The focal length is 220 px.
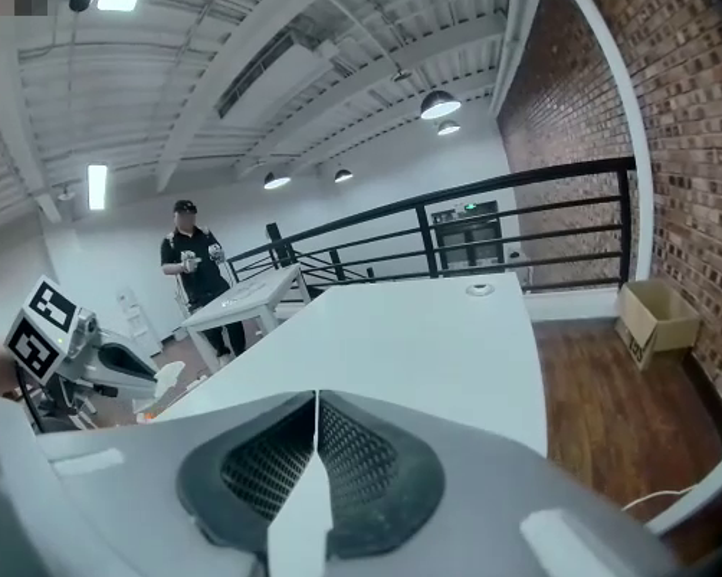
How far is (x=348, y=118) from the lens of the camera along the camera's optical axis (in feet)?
11.894

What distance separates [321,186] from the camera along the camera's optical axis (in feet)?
19.751

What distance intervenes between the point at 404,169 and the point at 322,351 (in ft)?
19.021

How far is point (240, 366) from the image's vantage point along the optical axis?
0.448 metres

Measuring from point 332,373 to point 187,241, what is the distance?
183.6 cm

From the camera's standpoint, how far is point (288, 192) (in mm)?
5041

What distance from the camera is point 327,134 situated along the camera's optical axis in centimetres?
405.0

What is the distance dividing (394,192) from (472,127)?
2.438 metres

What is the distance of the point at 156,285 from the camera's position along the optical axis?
275.3 cm

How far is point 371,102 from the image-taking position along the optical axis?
3232 mm

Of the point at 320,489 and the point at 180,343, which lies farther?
the point at 180,343

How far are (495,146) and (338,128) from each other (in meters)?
3.495

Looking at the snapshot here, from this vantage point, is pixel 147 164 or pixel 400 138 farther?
pixel 400 138

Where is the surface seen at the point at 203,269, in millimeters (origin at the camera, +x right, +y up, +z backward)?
(-1316, 160, -1539)

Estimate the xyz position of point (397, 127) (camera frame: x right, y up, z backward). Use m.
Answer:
(1.038, 3.973, -4.754)

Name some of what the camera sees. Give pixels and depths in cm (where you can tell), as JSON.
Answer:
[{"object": "tissue", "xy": [168, 373], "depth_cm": 20.2}, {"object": "person", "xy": [193, 262]}]

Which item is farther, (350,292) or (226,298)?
(226,298)

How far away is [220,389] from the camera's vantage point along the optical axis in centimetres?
37.6
